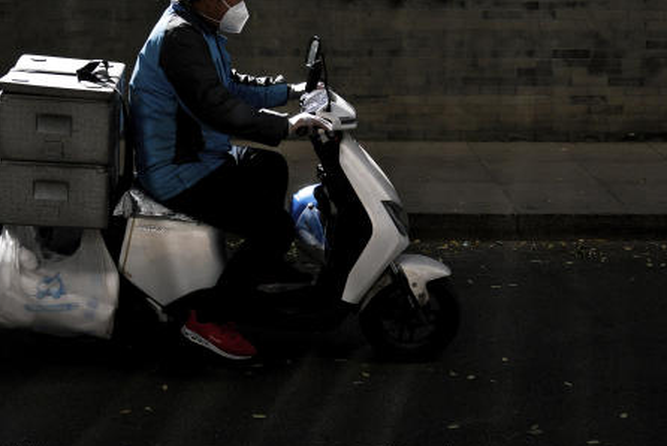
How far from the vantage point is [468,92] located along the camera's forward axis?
36.6 ft

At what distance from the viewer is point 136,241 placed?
5903mm

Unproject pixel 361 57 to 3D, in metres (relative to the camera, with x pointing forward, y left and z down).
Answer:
(11.04, -0.23, -1.38)

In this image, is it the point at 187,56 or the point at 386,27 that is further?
the point at 386,27

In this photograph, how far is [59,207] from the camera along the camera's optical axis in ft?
19.0

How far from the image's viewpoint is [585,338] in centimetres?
666

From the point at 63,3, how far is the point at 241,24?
524 cm

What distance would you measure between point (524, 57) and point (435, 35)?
77cm

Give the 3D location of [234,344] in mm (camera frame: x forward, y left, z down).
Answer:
(6066, 456, 558)

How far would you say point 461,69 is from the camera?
36.5 feet

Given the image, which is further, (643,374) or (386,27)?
(386,27)

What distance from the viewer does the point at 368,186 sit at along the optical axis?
19.5 feet

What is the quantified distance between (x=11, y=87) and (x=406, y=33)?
5.81m

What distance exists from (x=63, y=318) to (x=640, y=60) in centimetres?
678

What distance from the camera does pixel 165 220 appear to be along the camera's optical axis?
5907 mm

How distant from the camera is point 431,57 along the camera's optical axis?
36.4 ft

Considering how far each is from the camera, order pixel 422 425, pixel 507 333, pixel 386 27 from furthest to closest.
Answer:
pixel 386 27, pixel 507 333, pixel 422 425

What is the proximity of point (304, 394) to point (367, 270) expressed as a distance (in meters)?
0.64

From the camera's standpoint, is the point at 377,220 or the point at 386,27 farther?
the point at 386,27

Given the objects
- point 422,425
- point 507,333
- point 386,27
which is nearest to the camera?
point 422,425

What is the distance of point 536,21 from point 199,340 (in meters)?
5.95

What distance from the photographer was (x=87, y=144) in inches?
225

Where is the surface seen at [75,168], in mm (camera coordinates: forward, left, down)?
(5763, 1129, -239)
